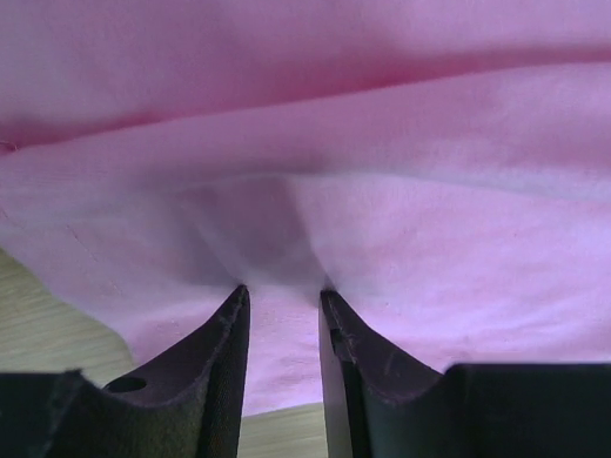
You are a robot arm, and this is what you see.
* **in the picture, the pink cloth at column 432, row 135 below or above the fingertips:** Above.
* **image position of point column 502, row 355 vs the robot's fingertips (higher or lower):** Lower.
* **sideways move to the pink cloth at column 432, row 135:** 1.4 inches to the right.
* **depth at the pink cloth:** 4.2 inches.
